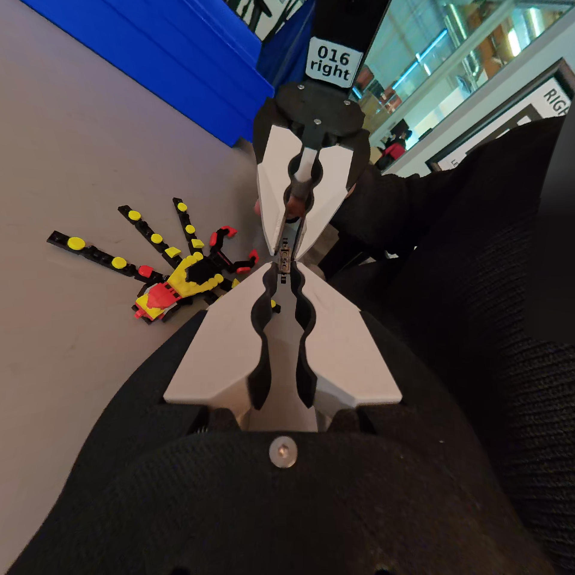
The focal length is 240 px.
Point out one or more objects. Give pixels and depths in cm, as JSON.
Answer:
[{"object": "blue bin", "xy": [149, 53], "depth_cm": 27.4}, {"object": "grey table", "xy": [78, 140], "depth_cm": 19.9}]

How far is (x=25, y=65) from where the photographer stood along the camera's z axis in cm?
20.3

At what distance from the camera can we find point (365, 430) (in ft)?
0.199

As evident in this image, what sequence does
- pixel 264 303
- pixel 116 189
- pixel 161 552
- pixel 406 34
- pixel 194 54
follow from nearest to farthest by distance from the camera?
pixel 161 552, pixel 264 303, pixel 116 189, pixel 194 54, pixel 406 34

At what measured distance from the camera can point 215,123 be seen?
0.342m

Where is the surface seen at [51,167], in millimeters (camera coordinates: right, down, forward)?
(-170, -86, 173)

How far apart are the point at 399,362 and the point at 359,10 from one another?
21.0 cm

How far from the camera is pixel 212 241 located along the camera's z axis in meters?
0.219

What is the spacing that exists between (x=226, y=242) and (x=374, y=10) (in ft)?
0.662

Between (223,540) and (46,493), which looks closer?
(223,540)

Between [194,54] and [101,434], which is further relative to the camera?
[194,54]

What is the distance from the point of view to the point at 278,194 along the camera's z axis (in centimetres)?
15.5

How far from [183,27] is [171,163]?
0.144m

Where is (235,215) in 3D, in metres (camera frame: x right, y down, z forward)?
(-0.063, -0.088, 0.293)

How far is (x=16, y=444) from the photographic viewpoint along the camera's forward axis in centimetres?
10.3

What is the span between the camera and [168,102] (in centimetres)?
31.7

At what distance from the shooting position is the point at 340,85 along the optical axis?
200mm

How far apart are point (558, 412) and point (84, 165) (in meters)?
0.371
